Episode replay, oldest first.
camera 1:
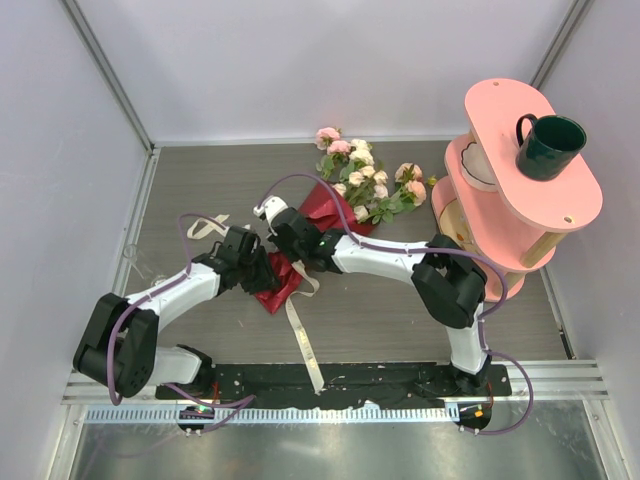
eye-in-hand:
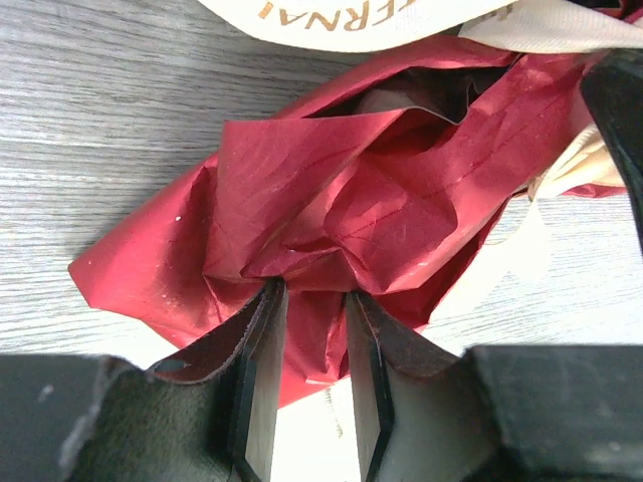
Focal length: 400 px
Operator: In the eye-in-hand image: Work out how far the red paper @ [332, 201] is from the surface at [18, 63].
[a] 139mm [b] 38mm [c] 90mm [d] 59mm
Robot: [c] 90mm
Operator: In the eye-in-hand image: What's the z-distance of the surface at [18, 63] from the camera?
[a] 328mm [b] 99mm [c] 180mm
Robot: [b] 99mm
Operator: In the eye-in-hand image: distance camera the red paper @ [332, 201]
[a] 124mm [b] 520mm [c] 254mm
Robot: [a] 124mm
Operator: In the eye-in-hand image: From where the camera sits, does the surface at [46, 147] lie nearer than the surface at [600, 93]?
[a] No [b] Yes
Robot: [a] No
